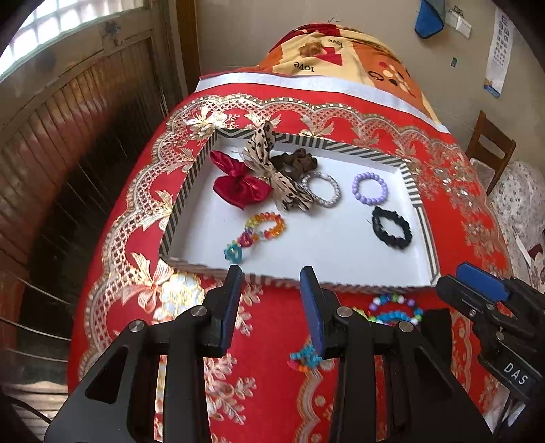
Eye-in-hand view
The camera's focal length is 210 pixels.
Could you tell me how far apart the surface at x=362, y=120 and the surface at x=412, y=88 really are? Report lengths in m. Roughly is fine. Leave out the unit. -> 0.35
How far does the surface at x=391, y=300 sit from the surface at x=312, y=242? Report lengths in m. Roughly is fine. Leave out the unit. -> 0.12
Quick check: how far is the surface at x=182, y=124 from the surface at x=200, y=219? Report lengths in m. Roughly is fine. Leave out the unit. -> 0.25
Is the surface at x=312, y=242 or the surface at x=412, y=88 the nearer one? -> surface at x=312, y=242
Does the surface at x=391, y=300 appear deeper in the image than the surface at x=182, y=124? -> no
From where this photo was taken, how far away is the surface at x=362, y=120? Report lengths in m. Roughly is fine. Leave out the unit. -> 0.38
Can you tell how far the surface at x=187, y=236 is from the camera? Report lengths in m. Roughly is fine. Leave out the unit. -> 0.24
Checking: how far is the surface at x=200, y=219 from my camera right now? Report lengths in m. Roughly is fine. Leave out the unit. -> 0.26
